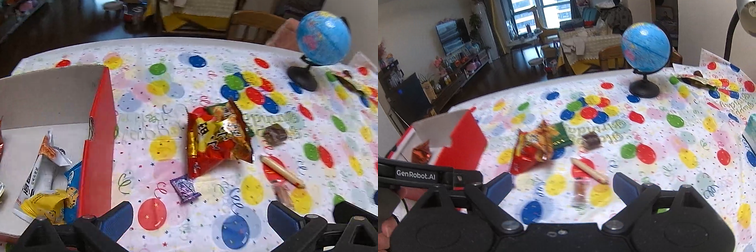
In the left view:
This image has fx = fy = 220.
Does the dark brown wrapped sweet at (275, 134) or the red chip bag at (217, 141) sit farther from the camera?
The dark brown wrapped sweet.
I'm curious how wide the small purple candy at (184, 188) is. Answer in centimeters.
2.4 cm.
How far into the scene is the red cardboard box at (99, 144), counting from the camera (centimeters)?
21.8 cm.
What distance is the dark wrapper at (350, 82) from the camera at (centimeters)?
53.6 cm.
